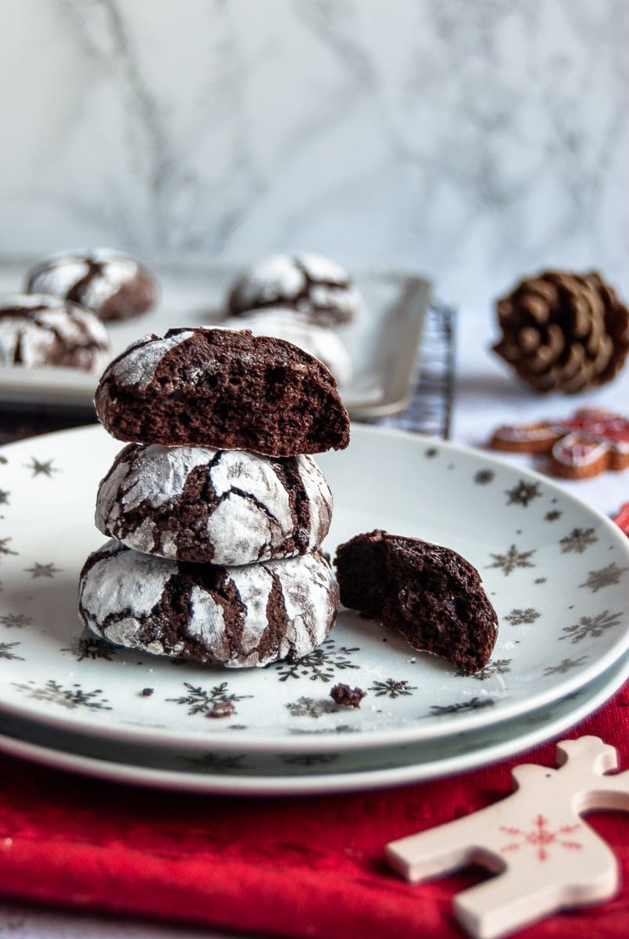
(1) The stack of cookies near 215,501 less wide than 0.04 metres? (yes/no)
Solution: no
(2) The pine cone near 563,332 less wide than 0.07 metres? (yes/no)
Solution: yes
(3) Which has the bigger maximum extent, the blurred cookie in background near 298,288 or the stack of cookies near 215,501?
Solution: the stack of cookies
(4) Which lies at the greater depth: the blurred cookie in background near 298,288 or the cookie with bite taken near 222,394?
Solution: the blurred cookie in background
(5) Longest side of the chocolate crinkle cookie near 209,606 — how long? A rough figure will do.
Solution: 0.06 metres
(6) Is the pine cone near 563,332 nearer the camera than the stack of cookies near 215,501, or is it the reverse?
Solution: the stack of cookies
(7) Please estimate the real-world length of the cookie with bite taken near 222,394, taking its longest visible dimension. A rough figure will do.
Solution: 0.06 metres
